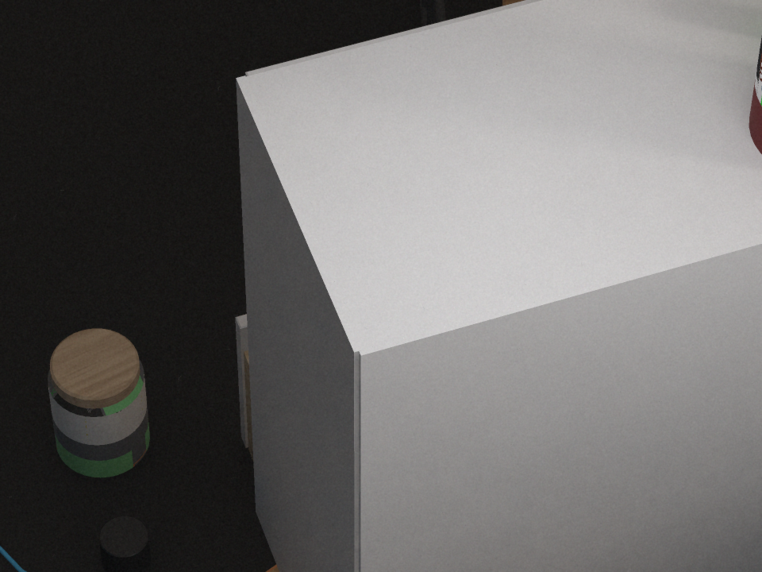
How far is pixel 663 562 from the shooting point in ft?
7.45

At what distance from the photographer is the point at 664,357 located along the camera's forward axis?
2.06 m

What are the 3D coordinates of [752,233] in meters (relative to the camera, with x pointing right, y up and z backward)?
(0.237, 0.033, -2.004)

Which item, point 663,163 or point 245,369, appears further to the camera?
point 245,369

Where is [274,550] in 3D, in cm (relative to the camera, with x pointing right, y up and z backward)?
(-8.3, -20.6, -245.1)

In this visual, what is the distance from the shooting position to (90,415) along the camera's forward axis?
243.6 centimetres

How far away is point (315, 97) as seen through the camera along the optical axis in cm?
207.2

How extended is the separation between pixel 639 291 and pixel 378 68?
0.793ft

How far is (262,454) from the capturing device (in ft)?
7.82

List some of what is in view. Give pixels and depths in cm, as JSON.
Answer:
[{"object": "jar", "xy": [98, 403], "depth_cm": 242.7}]

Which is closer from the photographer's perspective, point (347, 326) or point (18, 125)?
point (347, 326)

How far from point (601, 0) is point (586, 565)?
40.7 cm

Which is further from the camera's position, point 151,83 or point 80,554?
point 151,83

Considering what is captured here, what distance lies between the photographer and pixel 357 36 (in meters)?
2.80

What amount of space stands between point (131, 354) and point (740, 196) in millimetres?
613

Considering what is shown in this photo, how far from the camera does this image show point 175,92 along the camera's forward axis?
2.76 meters

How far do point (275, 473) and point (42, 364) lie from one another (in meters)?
0.31

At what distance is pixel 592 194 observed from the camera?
6.637 feet
